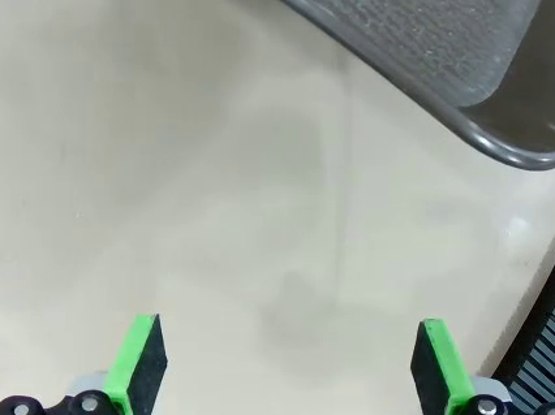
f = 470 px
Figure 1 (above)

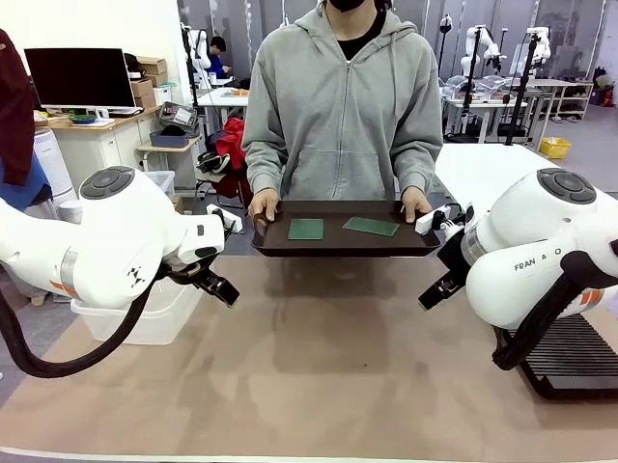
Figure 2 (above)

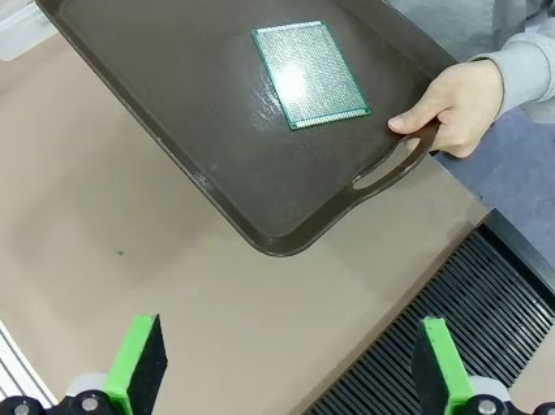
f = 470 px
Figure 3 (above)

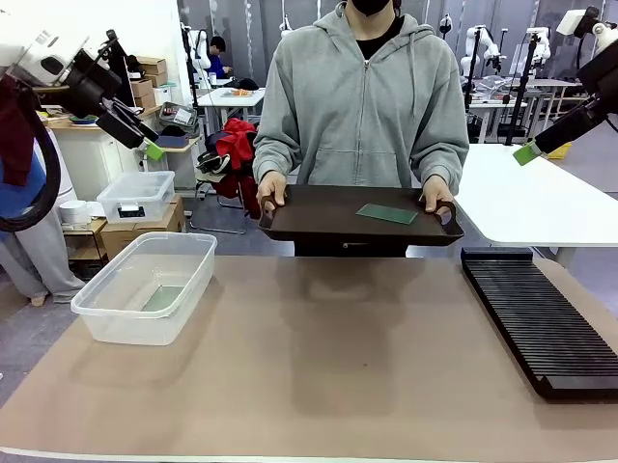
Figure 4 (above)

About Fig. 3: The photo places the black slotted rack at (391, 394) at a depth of 20.4 inches.
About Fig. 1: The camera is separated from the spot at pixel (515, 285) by 11.2 inches.
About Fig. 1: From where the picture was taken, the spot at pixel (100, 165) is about 10.2 inches away.
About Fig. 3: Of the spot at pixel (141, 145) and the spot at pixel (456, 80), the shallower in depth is the spot at pixel (456, 80).
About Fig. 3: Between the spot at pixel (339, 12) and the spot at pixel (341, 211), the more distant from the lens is the spot at pixel (339, 12).
